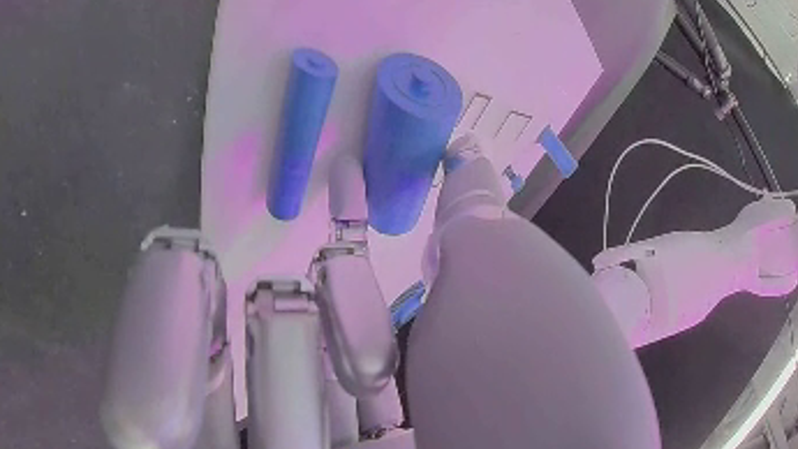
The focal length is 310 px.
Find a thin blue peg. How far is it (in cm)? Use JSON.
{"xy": [299, 128], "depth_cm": 8.7}
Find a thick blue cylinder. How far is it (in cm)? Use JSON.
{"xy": [410, 144], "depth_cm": 10.7}
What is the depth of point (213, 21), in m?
0.065
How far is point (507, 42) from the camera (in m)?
0.151
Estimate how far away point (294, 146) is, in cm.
9.1
